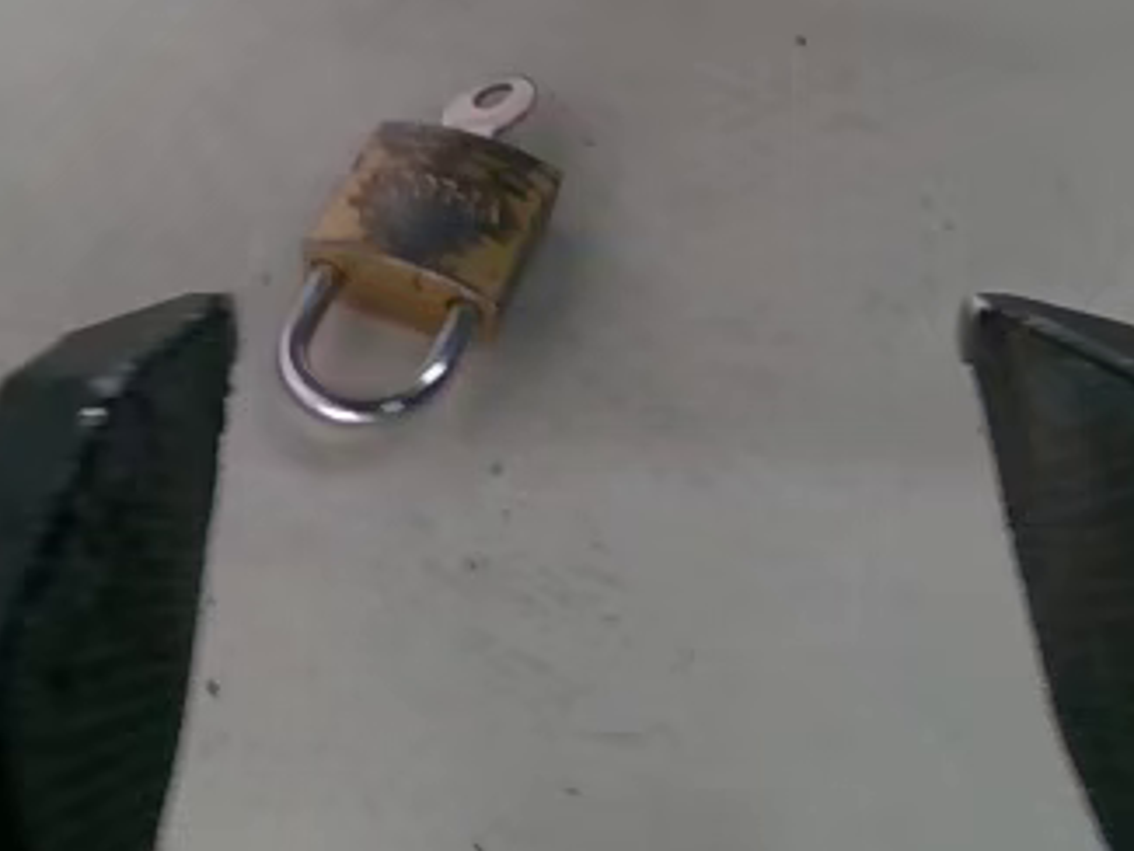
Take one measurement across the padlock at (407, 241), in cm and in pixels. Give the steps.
True size ≈ 2.3 cm
Edges: (330, 202), (511, 293)
Apparent size = √((511 - 330)² + (293 - 202)²) = 203 px
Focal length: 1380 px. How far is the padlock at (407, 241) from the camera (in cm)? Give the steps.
Distance from the camera = focal length · true size / apparent size = 1380 · 2.3 / 203 = 15.6 cm
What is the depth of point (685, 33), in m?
0.195
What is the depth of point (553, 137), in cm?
18.0
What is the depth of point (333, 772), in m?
0.122
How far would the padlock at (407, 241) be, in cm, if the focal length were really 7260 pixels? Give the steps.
Distance from the camera = focal length · true size / apparent size = 7260 · 2.3 / 203 = 82.3 cm
